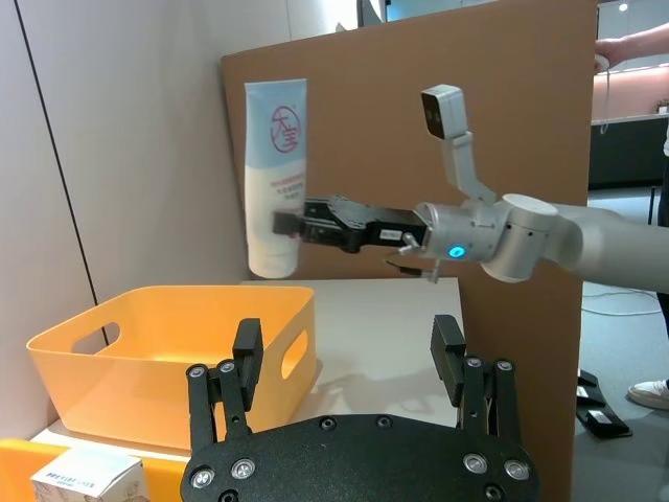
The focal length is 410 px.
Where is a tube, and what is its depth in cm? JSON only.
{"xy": [275, 161], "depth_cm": 33.9}
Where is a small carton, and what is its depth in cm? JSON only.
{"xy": [82, 475], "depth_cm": 26.6}
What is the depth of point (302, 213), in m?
0.385
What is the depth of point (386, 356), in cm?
59.3
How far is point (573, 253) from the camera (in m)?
0.438
